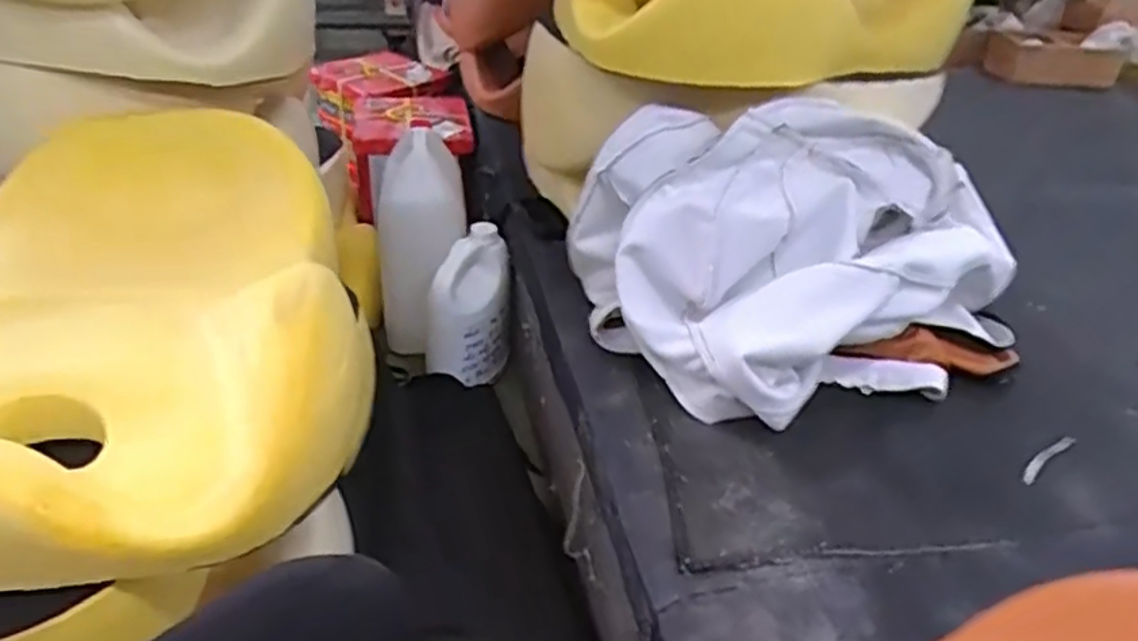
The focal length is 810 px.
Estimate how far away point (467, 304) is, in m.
1.315
